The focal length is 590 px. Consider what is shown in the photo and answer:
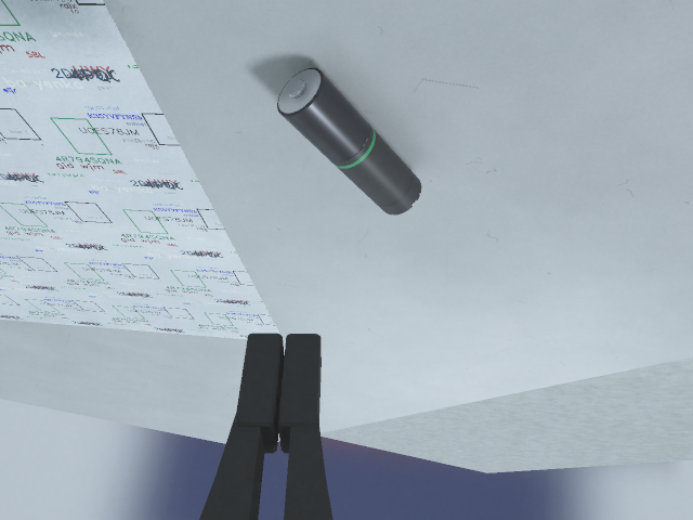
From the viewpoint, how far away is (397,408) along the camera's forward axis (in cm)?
46.1

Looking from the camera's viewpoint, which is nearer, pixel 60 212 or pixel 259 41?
pixel 259 41

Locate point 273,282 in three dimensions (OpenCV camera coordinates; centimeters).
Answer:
(-3.3, 1.0, 26.7)

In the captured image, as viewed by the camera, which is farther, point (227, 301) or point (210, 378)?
point (210, 378)

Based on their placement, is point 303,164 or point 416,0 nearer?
point 416,0

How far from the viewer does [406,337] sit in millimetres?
313

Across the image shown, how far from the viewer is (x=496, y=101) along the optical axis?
149 millimetres

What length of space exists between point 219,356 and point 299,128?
268 mm

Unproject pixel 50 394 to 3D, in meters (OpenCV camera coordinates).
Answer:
(-0.285, 0.130, 0.571)

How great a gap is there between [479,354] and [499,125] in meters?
0.19

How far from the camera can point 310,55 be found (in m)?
0.14

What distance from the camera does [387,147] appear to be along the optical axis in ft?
0.53

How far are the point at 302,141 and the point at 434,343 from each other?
17.5cm

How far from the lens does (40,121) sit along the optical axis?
7.02 inches

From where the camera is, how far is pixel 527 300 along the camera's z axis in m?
0.25

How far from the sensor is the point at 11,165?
0.664ft

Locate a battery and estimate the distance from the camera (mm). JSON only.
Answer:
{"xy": [348, 141], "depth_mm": 150}

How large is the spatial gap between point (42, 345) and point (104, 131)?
0.28 metres
